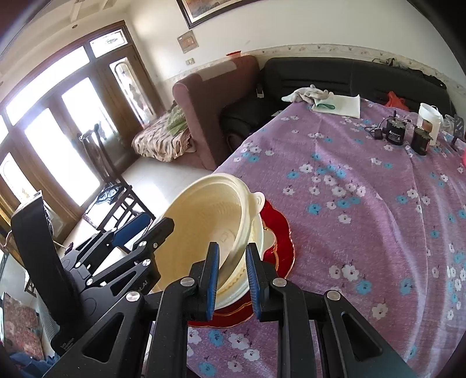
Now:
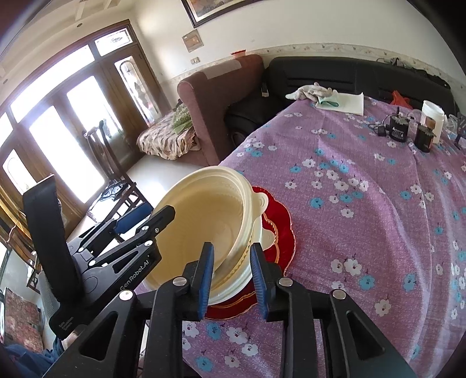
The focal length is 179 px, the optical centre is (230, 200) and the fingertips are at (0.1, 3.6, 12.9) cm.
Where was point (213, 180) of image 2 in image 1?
[213, 188]
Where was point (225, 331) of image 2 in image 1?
[227, 338]
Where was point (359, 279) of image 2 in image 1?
[356, 284]
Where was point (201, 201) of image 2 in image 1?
[202, 210]
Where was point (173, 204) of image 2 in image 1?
[172, 216]
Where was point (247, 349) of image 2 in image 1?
[249, 354]
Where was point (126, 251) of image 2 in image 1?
[124, 271]
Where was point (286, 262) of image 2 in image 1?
[286, 270]
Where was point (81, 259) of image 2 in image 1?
[79, 277]
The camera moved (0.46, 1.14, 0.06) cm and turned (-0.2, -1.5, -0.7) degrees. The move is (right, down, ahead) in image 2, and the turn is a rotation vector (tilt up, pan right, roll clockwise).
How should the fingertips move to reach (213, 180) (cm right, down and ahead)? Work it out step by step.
Same point in image 1: (213, 188)
Lens distortion: small
With the camera's turn undone = (213, 188) rotated by (0.2, 1.5, 0.7) degrees = (218, 187)
Parallax in y = 187 - 180 = 7 px, too small to triangulate
Estimated depth ≈ 20.1 cm
Right of the camera = (x - centre x) · depth / focal length = (213 - 230) · 20.1 / 179 = -1.9 cm
Down from the camera = (y - centre y) · depth / focal length = (180 - 200) · 20.1 / 179 = -2.2 cm
Offset = (right, down, depth) - fingertips = (-1.9, -2.2, 20.1) - (0.1, 3.6, 12.9) = (-2.0, -5.8, 7.2) cm
Between the fingers? no
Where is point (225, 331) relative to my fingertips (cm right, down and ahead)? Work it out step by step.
Same point in image 1: (227, 338)
Lens distortion: too large to triangulate
Estimated depth ≈ 17.3 cm
Right of the camera ≈ -0.5 cm
Down from the camera ≈ 15.7 cm
Offset = (right, down, depth) - fingertips = (-0.5, 15.7, 17.3) - (0.1, 3.6, 12.9) = (-0.6, 12.1, 4.4) cm
Between the fingers? no
